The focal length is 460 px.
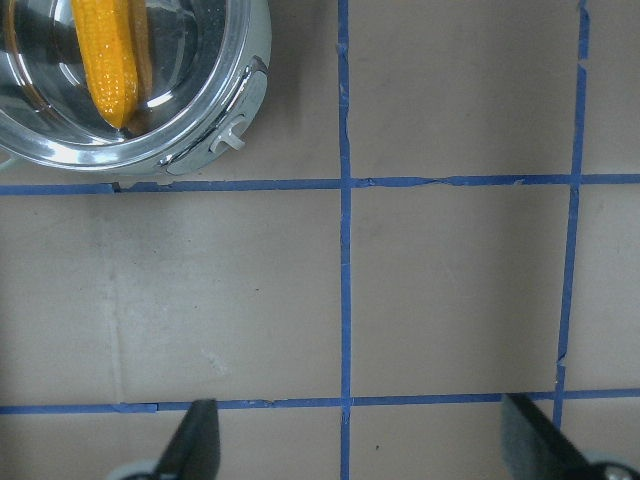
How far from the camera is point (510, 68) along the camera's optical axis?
0.452 meters

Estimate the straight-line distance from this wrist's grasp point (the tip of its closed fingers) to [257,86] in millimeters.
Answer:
284

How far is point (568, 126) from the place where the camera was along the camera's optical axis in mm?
463

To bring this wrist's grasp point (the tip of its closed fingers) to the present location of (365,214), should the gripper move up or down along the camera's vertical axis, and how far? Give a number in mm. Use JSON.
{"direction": "up", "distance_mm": 83}

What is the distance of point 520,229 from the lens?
47.9 centimetres

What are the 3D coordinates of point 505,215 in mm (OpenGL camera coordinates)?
(185, 22, -477)

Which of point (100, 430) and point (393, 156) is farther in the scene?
point (100, 430)

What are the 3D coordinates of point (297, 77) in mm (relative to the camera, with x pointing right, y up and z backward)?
(-28, 155, -449)

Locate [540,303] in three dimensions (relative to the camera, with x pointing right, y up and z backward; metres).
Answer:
(0.229, -0.071, -0.493)

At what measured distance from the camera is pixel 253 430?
1.667ft

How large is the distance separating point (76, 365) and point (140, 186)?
0.206 metres

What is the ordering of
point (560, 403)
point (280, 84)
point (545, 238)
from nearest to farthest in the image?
point (280, 84), point (545, 238), point (560, 403)

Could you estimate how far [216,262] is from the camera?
1.565 ft

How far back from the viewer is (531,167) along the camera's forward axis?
1.539 feet

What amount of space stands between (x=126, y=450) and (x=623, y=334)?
0.560 m

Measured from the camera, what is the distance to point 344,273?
482mm

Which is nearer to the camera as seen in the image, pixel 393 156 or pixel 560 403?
pixel 393 156

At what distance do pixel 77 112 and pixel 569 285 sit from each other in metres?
0.506

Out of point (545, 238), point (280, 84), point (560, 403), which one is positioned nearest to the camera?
point (280, 84)

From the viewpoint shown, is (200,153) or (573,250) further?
(573,250)

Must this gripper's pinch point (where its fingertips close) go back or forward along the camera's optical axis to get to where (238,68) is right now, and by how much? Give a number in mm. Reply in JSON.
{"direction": "forward", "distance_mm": 169}

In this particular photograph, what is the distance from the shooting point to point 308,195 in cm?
46.8

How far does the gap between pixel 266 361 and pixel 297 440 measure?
99mm

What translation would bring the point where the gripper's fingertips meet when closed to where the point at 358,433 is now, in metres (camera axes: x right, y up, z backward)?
(0.025, -0.158, -0.352)

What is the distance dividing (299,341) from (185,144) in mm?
248

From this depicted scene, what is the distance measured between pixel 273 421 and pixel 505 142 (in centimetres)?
38.4

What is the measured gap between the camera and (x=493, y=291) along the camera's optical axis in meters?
0.490
